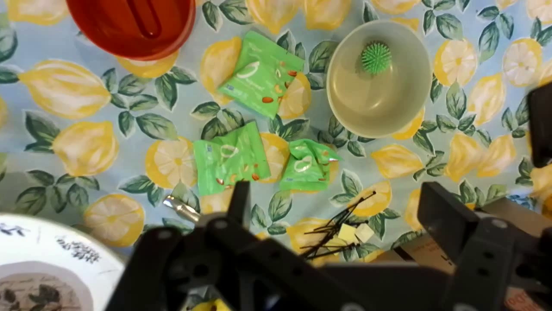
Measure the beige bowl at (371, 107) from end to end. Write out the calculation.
True size ≈ 14.4 cm
Edge pixels: (374, 137), (384, 20)
Apparent size = sqrt((384 - 374)^2 + (137 - 20)^2) = 117 px
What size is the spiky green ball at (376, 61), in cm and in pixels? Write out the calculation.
True size ≈ 4.1 cm
Edge pixels: (367, 45), (382, 71)
Apparent size = sqrt((382 - 367)^2 + (71 - 45)^2) = 30 px
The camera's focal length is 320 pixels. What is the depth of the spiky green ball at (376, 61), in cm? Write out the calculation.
Distance = focal length * true size / apparent size = 320 * 4.1 / 30 = 43.7 cm
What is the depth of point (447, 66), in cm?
48.4
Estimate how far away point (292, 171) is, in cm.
43.7
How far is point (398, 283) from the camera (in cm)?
8.9
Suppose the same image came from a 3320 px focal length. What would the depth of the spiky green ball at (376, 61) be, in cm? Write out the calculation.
Distance = focal length * true size / apparent size = 3320 * 4.1 / 30 = 453.7 cm
